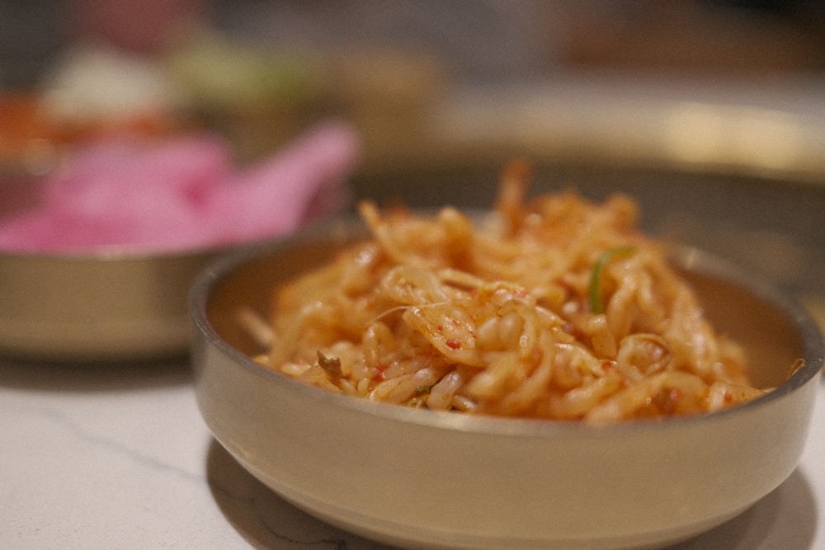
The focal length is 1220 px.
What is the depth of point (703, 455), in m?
0.169
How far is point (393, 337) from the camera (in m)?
0.201
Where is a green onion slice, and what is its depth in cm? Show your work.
Location: (597, 275)
Edge pixels: (590, 310), (617, 246)
Apparent size = √((617 − 590)² + (310 − 246)²) = 69 px
Real size ≈ 1.2 cm
Depth = focal length × real size ÷ apparent size = 1220 × 1.2 ÷ 69 = 21.2 cm
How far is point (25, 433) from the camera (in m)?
0.214
